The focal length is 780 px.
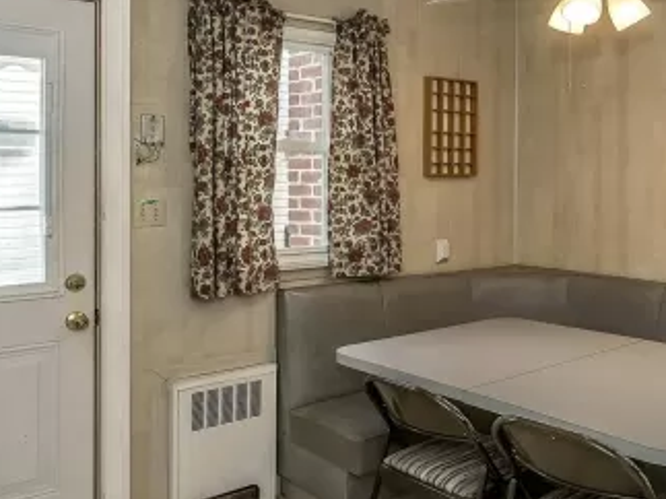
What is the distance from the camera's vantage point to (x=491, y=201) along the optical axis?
4333 mm

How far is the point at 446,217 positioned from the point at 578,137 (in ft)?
2.71

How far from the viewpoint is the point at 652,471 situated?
303 cm

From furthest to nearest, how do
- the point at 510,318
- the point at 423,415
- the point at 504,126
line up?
the point at 504,126 > the point at 510,318 > the point at 423,415

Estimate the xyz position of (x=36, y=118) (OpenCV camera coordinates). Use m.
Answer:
(-1.05, -0.48, 2.93)

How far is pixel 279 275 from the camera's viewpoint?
353cm

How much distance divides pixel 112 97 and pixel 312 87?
3.25 feet

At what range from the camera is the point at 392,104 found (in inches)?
149

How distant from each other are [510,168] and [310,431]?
6.45 ft

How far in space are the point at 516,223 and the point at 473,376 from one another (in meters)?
2.01

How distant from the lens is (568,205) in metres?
4.04

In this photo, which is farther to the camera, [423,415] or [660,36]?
[660,36]

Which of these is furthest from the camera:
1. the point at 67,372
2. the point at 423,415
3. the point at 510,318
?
the point at 510,318

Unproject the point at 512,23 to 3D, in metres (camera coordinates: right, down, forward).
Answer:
(1.03, -1.30, 4.28)

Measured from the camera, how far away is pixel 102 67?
118 inches

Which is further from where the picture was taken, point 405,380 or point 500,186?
point 500,186

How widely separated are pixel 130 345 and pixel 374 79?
5.27 ft

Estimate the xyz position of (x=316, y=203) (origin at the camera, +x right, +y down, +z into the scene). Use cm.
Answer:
(-6, -22, 371)

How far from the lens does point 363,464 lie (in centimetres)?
306

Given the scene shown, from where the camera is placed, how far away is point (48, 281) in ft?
9.81

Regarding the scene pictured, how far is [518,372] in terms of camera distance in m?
2.58

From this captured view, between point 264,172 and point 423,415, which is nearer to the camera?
point 423,415

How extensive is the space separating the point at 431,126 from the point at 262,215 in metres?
1.16
